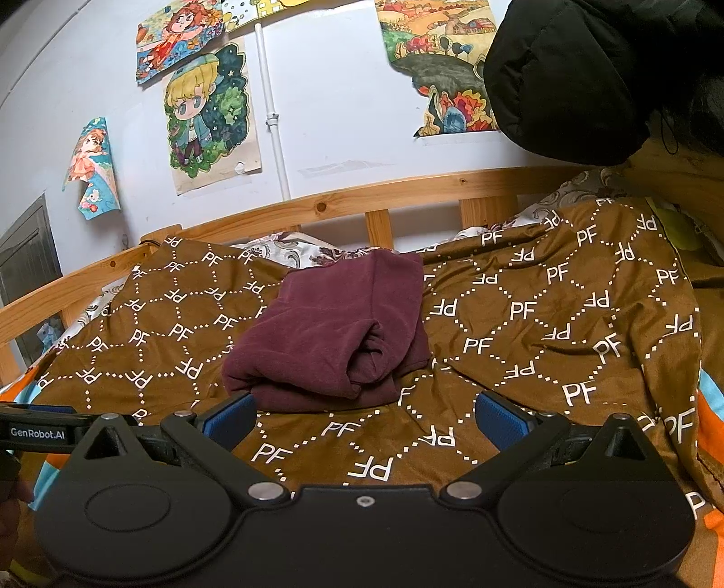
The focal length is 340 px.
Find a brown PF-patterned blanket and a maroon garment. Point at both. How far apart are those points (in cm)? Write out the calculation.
Brown PF-patterned blanket: pixel (561, 315), depth ≈ 34.2 cm
Maroon garment: pixel (340, 331), depth ≈ 34.1 cm
Gap across the image ≈ 25.3 cm
Depth gap = 34.2 - 34.1 = 0.1 cm
Straight-line distance = sqrt(gap across the image^2 + depth gap^2) = sqrt(25.3^2 + 0.1^2) = 25.3 cm
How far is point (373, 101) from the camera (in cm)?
62.4
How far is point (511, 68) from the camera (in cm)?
33.2
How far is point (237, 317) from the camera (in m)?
0.502
